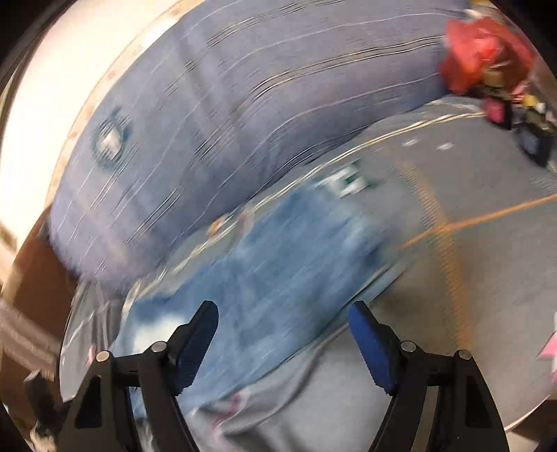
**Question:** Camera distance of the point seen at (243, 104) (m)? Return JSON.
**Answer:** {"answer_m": 0.300}

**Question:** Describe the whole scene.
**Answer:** A crumpled blue piece of fabric lies on a dark grey surface with orange stripes. Behind it is a grey-blue cloth covered in small, light motifs, and a red object sits at the top right. Two black gripper fingers reach in from the bottom.

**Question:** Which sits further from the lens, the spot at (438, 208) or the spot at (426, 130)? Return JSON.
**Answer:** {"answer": "spot at (426, 130)"}

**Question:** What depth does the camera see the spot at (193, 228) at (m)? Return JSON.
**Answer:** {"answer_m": 0.440}

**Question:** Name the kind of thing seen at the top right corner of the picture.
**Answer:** A blurry, shiny red object

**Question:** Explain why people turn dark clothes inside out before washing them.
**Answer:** It reduces rubbing on the outer side, so the colour fades more slowly.

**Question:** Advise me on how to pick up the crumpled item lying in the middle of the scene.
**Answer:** Pinch a raised fold and lift slowly, taking care not to grab the cover underneath as well.

